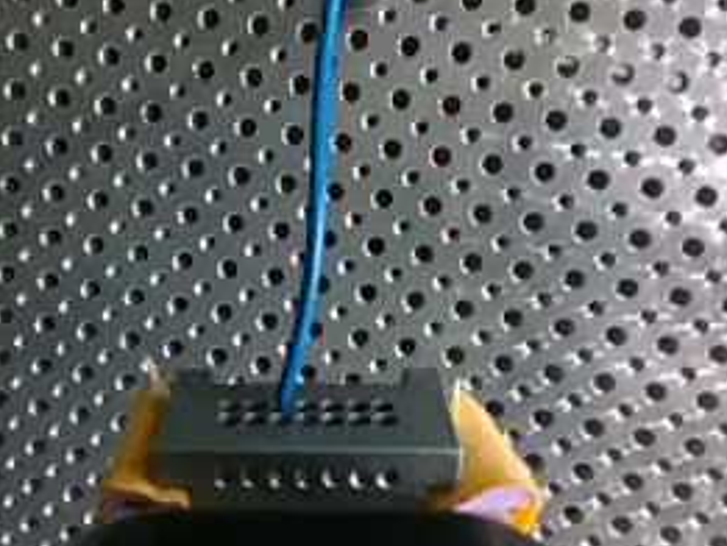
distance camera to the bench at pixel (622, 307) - 34 centimetres
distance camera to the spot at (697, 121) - 33 centimetres
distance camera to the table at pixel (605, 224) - 34 centimetres
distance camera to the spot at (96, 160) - 35 centimetres
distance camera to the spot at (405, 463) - 11 centimetres
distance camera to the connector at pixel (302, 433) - 11 centimetres
